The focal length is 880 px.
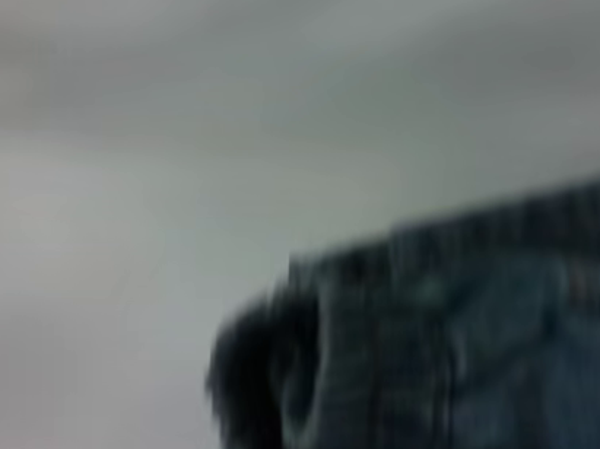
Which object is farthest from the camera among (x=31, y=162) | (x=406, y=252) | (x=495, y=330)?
(x=31, y=162)

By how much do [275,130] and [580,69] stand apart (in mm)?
131

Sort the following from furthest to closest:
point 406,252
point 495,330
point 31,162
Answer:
point 31,162
point 406,252
point 495,330

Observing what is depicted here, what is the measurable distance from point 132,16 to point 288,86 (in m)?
0.093

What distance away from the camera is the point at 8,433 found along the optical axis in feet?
1.195

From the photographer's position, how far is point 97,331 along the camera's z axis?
0.372 m

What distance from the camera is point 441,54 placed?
1.257ft

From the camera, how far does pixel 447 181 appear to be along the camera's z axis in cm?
36.0

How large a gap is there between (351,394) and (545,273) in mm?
74

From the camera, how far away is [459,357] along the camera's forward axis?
0.870 ft

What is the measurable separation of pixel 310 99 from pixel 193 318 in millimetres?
109

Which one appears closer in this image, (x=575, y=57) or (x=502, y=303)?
(x=502, y=303)

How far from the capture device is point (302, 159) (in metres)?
0.380

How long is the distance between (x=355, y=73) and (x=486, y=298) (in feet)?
0.489

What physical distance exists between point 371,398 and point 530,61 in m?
0.182

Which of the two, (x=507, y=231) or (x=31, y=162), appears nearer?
(x=507, y=231)

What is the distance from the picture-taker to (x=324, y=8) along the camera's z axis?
15.96 inches

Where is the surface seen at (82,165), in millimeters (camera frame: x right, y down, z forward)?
(-99, -27, 403)

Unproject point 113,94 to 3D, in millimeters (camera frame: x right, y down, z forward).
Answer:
(-88, -61, 414)

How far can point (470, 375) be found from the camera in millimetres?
264

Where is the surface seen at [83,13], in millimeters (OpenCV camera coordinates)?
(-107, -104, 436)

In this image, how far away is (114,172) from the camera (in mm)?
398

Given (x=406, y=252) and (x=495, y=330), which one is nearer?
(x=495, y=330)
